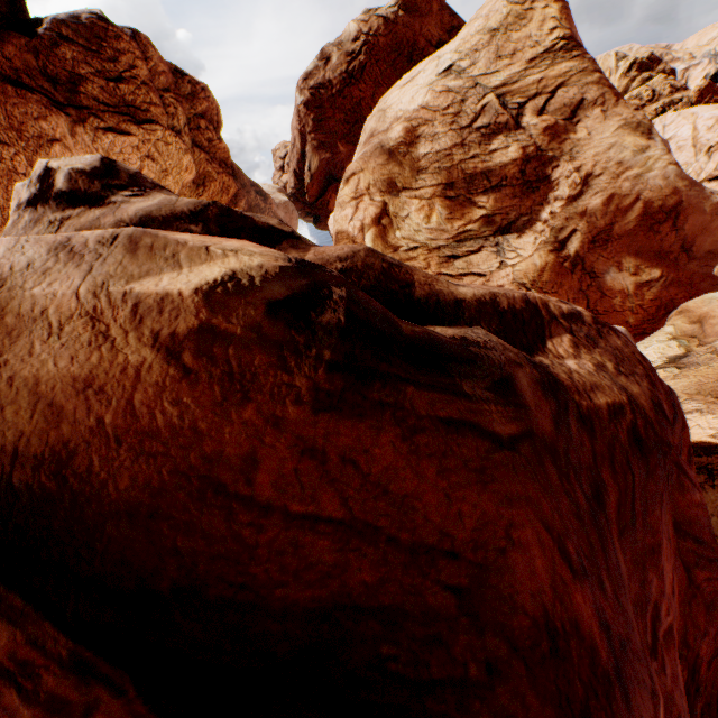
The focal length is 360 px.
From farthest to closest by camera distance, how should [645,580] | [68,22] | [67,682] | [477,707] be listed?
[68,22] > [645,580] > [477,707] > [67,682]

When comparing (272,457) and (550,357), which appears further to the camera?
(550,357)

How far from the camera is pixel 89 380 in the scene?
253 centimetres

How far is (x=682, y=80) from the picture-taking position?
7656cm

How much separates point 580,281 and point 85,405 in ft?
89.1

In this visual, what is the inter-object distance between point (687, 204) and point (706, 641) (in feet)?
78.1

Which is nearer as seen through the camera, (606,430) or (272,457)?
(272,457)

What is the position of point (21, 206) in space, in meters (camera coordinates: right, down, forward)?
(-5.65, -2.55, 6.02)

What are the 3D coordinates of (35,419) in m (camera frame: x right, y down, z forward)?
(-2.24, 0.42, 2.48)

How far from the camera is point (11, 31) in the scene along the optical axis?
64.3 ft

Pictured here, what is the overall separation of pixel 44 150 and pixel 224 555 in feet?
87.0

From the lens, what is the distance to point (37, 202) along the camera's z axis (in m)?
6.00

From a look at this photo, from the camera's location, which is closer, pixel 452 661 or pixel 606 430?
pixel 452 661

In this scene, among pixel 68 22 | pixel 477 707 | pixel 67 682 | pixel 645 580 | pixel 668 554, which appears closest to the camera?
pixel 67 682

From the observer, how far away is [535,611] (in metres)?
2.95

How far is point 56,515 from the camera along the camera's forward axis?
2.40 m

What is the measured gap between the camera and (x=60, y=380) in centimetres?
253

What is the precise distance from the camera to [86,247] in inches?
118

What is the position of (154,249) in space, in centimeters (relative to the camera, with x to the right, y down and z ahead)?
(-171, -91, 300)

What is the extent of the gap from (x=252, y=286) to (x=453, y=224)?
2563 centimetres

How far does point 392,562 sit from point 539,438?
2707 mm

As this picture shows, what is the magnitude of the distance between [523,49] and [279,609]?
36.2 meters

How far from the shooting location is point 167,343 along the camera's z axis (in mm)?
2617
